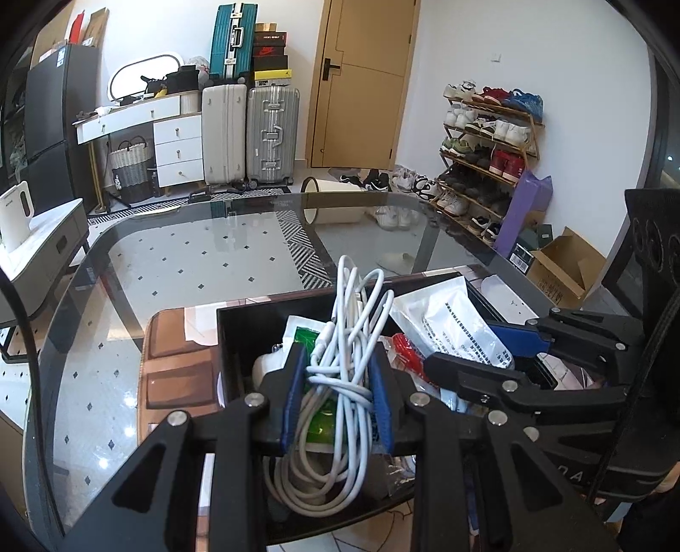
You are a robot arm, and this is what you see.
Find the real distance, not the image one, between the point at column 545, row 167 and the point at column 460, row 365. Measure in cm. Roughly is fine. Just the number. 170
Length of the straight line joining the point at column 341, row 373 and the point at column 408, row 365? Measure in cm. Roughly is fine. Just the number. 5
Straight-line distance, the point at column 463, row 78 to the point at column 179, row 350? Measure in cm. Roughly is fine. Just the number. 233
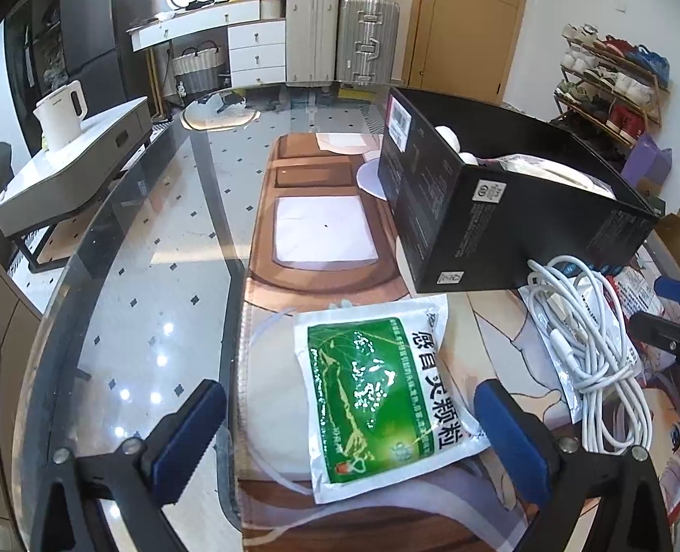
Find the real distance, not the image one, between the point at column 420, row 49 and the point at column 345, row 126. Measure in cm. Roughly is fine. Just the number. 224
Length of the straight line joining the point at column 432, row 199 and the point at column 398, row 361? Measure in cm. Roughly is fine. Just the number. 7
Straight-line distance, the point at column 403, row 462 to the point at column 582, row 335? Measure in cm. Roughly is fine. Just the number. 10
